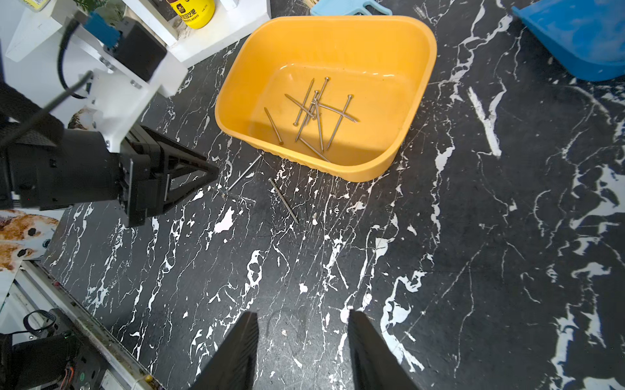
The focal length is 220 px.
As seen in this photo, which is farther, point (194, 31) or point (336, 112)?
point (194, 31)

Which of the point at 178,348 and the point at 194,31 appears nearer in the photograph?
the point at 178,348

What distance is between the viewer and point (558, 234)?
0.188 meters

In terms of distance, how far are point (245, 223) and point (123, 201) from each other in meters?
0.144

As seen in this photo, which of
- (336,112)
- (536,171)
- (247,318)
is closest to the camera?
(247,318)

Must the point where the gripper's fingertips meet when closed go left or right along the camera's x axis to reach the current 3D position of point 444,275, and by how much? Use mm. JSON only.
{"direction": "right", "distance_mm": 136}

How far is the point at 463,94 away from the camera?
245 mm

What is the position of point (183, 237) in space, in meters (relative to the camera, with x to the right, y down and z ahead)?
(-0.191, 0.059, 0.350)

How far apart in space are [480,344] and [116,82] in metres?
0.369

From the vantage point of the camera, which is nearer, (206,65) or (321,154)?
(321,154)

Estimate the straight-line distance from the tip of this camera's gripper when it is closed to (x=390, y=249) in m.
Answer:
0.167

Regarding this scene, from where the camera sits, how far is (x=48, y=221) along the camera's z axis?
1.773 ft

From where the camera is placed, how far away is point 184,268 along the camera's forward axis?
1.092ft

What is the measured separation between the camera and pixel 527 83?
0.736 feet

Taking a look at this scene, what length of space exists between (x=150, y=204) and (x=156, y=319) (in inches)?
8.83

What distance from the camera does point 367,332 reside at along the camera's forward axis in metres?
0.076

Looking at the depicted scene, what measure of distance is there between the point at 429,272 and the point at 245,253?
0.220m

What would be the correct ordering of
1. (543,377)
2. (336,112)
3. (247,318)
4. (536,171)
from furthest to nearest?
(336,112)
(536,171)
(543,377)
(247,318)

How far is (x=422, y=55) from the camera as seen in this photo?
0.723ft

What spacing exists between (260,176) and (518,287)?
0.985 ft

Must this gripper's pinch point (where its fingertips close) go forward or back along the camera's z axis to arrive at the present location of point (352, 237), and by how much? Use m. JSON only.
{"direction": "forward", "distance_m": 0.156}

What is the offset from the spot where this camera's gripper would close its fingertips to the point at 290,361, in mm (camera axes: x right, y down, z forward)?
(-14, 119, 147)

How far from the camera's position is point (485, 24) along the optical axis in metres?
0.255

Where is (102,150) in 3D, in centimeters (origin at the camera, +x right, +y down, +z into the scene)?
(-16.6, -3.6, 18.1)

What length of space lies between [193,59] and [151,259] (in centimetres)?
37.2

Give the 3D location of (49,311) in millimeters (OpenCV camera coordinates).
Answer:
(-468, 198, 404)

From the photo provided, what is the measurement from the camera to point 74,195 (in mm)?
175
